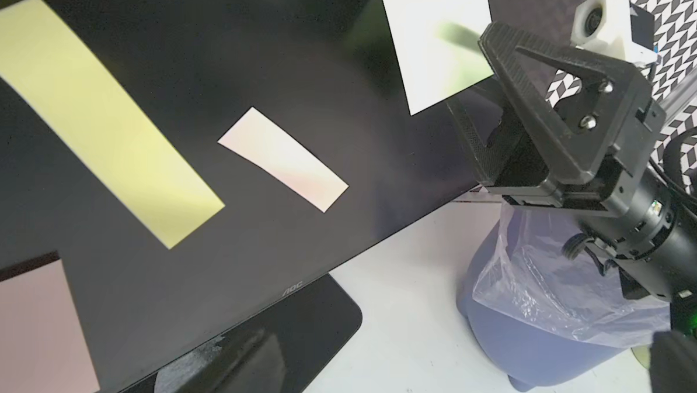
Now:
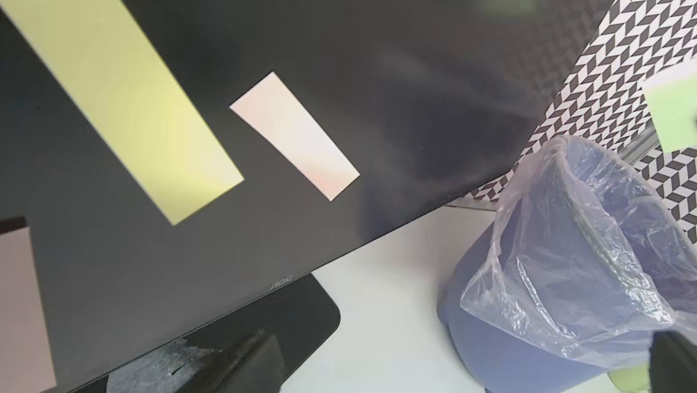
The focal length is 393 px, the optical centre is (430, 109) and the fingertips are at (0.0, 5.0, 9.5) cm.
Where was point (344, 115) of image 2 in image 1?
[335, 131]
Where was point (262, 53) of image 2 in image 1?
[244, 91]
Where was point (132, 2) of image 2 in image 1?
[118, 71]
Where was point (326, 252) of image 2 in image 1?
[334, 255]
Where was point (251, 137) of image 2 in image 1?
[241, 164]
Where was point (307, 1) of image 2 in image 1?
[276, 42]
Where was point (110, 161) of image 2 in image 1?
[113, 202]
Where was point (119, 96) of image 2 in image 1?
[114, 149]
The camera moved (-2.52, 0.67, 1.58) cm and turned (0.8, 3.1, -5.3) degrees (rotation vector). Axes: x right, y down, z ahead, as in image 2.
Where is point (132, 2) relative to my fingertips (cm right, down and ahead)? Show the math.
Same point in image 1: (118, 71)
Lens distortion: small
Without the rotation = (118, 71) rotated by (-0.8, -3.1, 5.3) degrees = (87, 44)
Parallax in x = 87 - 132 = -45 px
Pixels from centre = 87 - 430 = -343 px
Depth = (focal length * move right - pixels from centre * move ahead) / parallax = (393 * (-2.52) - (-343) * 1.58) / (-45) = (-990.36 - (-541.94)) / (-45) = -448.42 / (-45) = 10.0 cm
Right of the camera = (x - centre x) * depth / focal length = (132 - 430) * 10.0 / 393 = -7.6 cm
Down from the camera = (y - centre y) * depth / focal length = (2 - 109) * 10.0 / 393 = -2.7 cm
Offset = (right, down, depth) - fingertips = (-7.6, -2.7, 10.0) - (0.0, 5.0, 9.5) = (-7.6, -7.7, 0.5) cm
Between the fingers? no
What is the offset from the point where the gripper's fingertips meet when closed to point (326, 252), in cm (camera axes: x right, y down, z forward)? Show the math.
Same point in image 1: (334, 255)
Lens distortion: small
Without the rotation = (334, 255) rotated by (-0.8, -3.1, 5.3) degrees = (297, 253)
Parallax in x = 297 - 326 = -29 px
Pixels from centre = 297 - 430 = -133 px
Depth = (focal length * move right - pixels from centre * move ahead) / parallax = (393 * (-2.52) - (-133) * 1.58) / (-29) = (-990.36 - (-210.14)) / (-29) = -780.22 / (-29) = 26.9 cm
Right of the camera ≈ -7.2 cm
Down from the camera ≈ 9.2 cm
Offset = (right, down, depth) - fingertips = (-7.2, 9.2, 26.9) - (0.0, 5.0, 9.5) = (-7.2, 4.2, 17.4) cm
Between the fingers? no
